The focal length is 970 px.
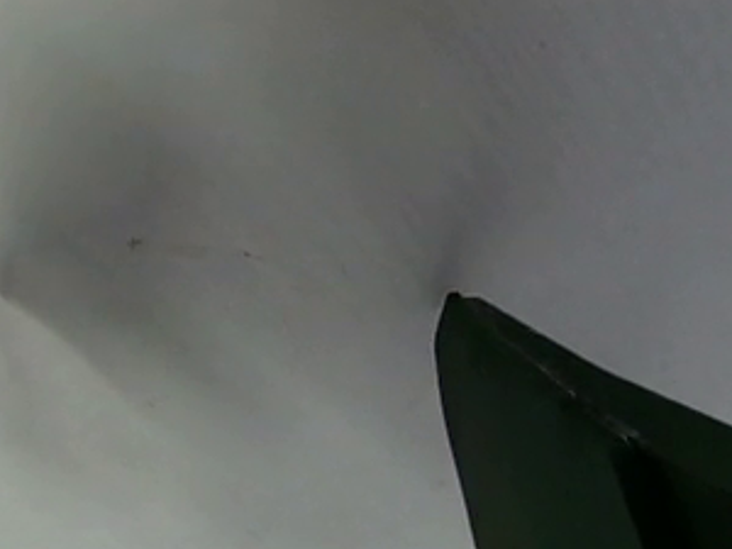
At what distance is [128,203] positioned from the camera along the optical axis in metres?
0.143

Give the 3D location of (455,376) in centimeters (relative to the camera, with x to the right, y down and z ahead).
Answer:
(1.2, 1.5, 14.5)

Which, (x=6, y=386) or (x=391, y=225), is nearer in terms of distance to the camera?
(x=391, y=225)

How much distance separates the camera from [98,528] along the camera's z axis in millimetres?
195

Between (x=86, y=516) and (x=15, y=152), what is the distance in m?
0.087

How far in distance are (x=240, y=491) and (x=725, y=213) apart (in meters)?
0.099

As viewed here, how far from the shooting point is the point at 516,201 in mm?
145

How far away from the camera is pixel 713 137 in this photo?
139mm

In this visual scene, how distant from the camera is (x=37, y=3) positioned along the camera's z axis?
121 mm

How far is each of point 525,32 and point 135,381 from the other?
0.089 metres

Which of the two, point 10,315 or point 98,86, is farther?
point 10,315

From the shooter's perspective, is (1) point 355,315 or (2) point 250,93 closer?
(2) point 250,93

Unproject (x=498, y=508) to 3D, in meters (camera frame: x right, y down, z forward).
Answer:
(0.016, 0.028, 0.125)

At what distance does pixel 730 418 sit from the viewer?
176 millimetres

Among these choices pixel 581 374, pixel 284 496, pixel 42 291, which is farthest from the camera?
pixel 284 496

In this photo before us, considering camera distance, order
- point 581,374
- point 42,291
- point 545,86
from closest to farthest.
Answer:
point 581,374 < point 545,86 < point 42,291

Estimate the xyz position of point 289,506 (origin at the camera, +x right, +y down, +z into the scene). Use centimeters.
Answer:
(-1.5, 4.4, 19.1)

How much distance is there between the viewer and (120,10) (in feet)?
0.401

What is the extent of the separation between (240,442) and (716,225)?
8.7cm

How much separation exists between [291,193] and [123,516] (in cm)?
8.7

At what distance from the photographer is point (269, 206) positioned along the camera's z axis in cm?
14.4

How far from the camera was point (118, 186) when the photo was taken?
5.53 inches
